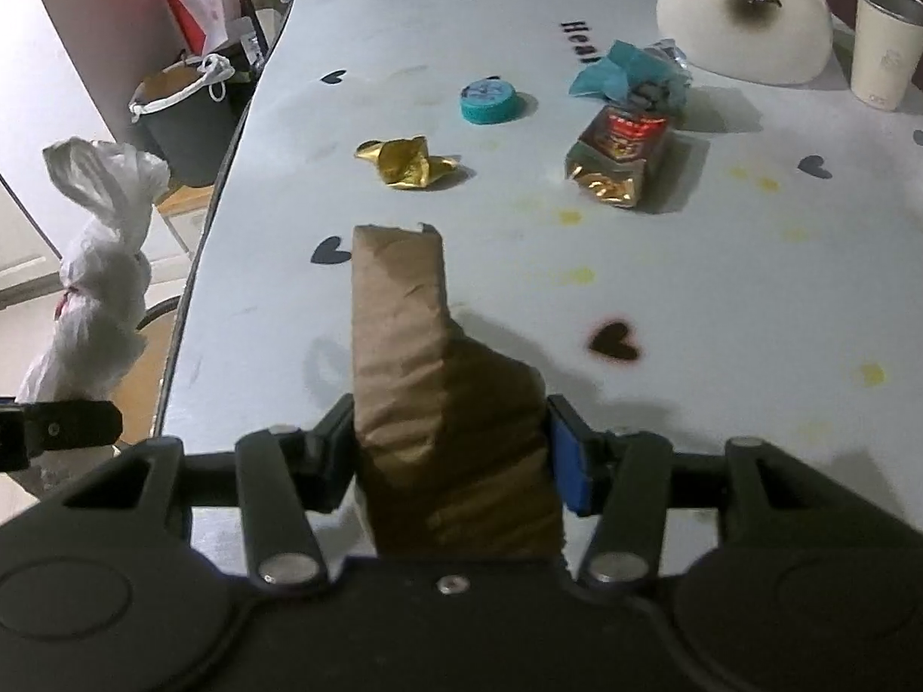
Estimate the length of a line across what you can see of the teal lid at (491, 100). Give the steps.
Physical span: about 4.7 cm
Edge pixels: (461, 108), (516, 94)
Span in pixels = sqrt((516 - 461)^2 + (108 - 94)^2) = 57 px
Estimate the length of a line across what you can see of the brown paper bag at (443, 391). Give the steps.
Physical span: about 4.2 cm
Edge pixels: (354, 395), (543, 387)
Span in pixels = sqrt((543 - 354)^2 + (395 - 387)^2) = 189 px
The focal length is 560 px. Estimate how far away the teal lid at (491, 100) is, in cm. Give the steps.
Distance = focal length * physical span / span in pixels = 560 * 4.7 / 57 = 46.2 cm
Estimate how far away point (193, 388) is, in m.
0.321
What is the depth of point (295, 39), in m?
0.643
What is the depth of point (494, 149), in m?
0.427
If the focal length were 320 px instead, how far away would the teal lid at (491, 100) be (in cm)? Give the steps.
Distance = focal length * physical span / span in pixels = 320 * 4.7 / 57 = 26.4 cm
